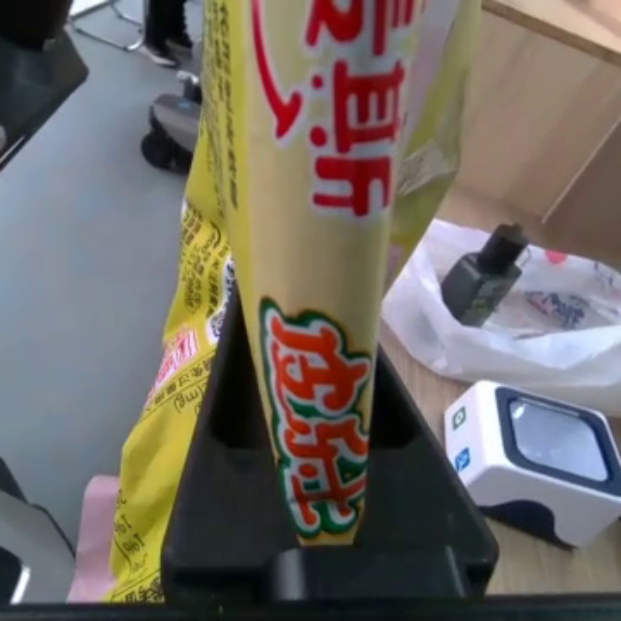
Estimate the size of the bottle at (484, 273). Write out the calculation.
Physical size ≈ 9.9 cm
Edge pixels: (453, 314), (520, 228)
Size in pixels = √((520 − 453)² + (314 − 228)²) = 109 px
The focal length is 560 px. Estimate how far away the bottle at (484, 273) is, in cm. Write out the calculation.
Distance from the camera = focal length × physical size ÷ size in pixels = 560 × 9.9 ÷ 109 = 50.9 cm
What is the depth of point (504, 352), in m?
0.509
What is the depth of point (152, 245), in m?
1.750
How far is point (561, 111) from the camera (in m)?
0.822
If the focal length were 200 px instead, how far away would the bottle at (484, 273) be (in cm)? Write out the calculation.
Distance from the camera = focal length × physical size ÷ size in pixels = 200 × 9.9 ÷ 109 = 18.2 cm
